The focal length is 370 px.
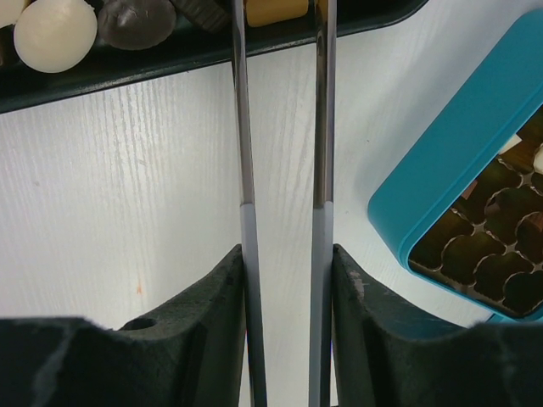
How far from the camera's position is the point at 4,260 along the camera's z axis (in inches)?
9.72

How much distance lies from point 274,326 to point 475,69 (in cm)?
25.7

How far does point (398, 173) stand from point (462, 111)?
0.058m

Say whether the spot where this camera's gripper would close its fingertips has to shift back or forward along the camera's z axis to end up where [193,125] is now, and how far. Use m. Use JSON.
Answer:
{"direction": "forward", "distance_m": 0.073}

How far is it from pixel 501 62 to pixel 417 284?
0.201m

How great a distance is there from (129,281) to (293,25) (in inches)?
8.14

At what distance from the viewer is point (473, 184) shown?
0.787 feet

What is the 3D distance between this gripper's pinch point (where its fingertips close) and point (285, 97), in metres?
0.111

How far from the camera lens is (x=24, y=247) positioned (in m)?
0.245

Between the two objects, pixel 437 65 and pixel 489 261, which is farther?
pixel 489 261

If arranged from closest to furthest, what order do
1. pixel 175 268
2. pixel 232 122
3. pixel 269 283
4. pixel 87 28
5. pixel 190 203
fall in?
pixel 87 28 < pixel 232 122 < pixel 190 203 < pixel 175 268 < pixel 269 283

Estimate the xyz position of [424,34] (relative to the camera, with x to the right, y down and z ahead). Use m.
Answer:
(0.093, -0.103, 0.217)

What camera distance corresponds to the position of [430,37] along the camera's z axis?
21.8 centimetres

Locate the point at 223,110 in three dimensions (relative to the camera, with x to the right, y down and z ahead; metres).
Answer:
(-0.028, -0.055, 0.220)

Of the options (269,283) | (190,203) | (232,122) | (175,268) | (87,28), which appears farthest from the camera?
(269,283)

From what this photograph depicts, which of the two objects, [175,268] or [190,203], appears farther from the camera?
[175,268]

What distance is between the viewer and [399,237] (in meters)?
0.234

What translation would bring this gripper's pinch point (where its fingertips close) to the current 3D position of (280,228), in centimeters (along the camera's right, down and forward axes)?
(0.0, -0.1, 12.4)

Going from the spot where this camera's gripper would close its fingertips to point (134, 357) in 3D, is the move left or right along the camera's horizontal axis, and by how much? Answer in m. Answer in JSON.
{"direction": "left", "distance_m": 0.024}

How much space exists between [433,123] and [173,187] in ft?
0.596

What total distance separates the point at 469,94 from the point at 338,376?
20.4 centimetres

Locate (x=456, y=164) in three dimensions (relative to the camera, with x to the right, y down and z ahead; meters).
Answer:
(0.112, -0.024, 0.216)

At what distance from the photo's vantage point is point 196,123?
22.1 cm

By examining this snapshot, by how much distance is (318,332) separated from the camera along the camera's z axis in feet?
0.373

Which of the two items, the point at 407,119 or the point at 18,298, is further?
the point at 18,298

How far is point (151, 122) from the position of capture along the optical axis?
217 mm

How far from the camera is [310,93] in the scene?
22.4 centimetres
